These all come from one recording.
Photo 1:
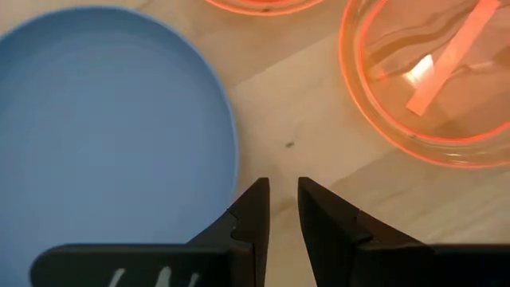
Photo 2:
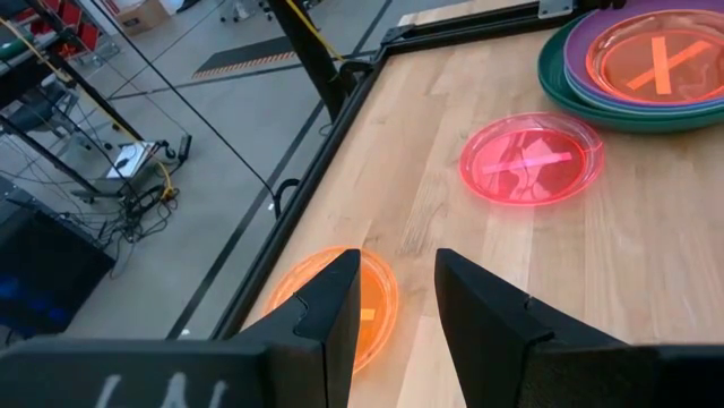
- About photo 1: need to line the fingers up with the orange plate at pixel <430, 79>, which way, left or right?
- right
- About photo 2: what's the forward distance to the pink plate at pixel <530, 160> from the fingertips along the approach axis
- about 34.2 cm
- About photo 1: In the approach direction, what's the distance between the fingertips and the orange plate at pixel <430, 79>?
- about 9.3 cm
